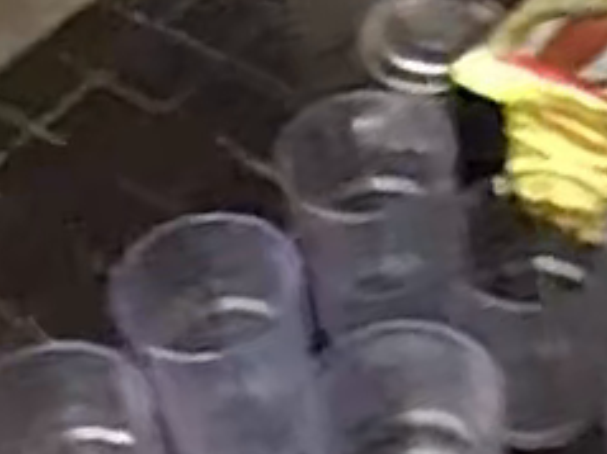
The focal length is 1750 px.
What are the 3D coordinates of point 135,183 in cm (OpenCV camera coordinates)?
(-9.5, -2.4, 101.2)

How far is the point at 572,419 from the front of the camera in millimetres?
793

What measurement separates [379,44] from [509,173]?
15.6cm

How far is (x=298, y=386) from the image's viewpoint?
768 mm

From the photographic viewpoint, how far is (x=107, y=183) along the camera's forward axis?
3.321 feet

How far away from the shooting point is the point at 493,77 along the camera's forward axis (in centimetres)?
82.0

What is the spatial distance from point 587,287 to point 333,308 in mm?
119

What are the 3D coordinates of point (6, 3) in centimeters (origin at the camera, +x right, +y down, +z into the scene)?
(-19.4, -14.7, 117.9)

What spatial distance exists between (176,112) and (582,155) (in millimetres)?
323

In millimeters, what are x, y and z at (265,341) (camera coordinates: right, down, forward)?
(-17, 50, 772)

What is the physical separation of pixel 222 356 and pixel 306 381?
3.9cm

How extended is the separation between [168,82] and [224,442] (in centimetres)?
35.0

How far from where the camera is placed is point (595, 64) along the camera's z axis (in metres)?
0.809

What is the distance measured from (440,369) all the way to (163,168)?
1.002ft

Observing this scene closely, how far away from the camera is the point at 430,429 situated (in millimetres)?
760

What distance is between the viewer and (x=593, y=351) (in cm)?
78.8

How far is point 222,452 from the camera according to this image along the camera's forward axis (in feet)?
2.487

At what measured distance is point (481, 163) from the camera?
32.75 inches
